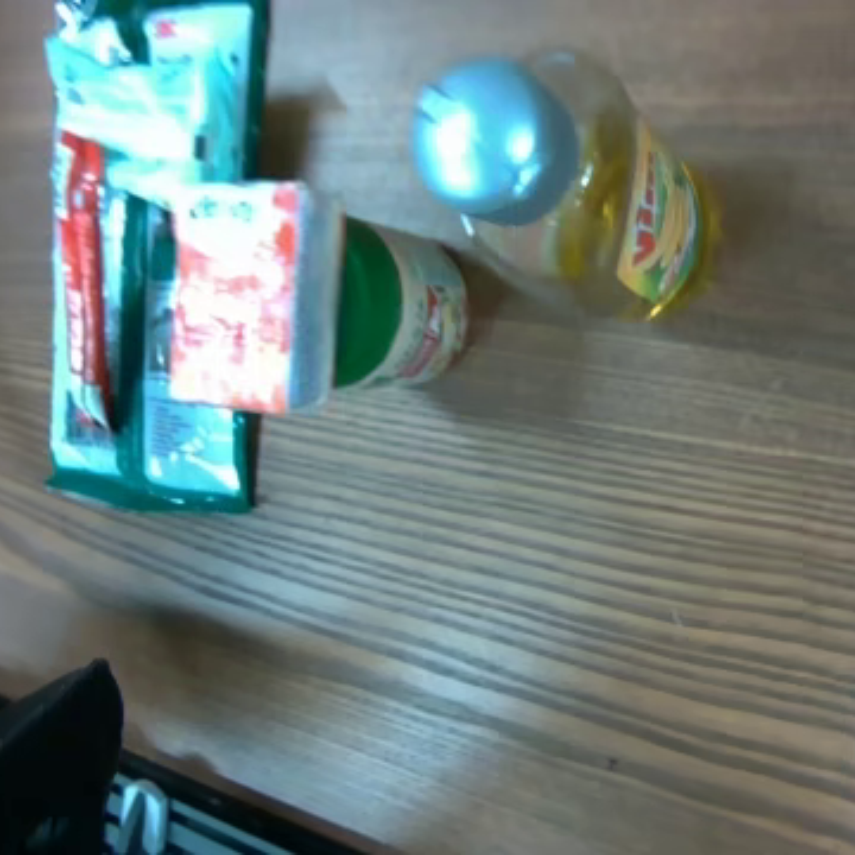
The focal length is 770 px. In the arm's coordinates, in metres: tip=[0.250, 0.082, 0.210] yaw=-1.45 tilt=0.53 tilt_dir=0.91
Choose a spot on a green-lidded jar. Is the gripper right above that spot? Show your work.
Green-lidded jar: at (400, 324)
Spot straight below the gripper: (716, 483)
Error right in the image ≈ -0.105 m
Error up in the image ≈ 0.059 m
Image right, in the arm's axes = (cos(yaw), sin(yaw)) = (cos(-1.45), sin(-1.45)) = (0.121, -0.993)
Image up, in the arm's axes = (-sin(yaw), cos(yaw)) = (0.993, 0.121)
Move = error right · image right + error up · image up = -0.105 · (0.121, -0.993) + 0.059 · (0.993, 0.121) = (0.046, 0.111) m
Goal = tip + move = (0.250, 0.082) + (0.046, 0.111) = (0.296, 0.193) m
Length of the move = √(0.046² + 0.111²) = 0.120 m
Lined up (within 0.02 m)? 0.120 ≥ 0.02, so no
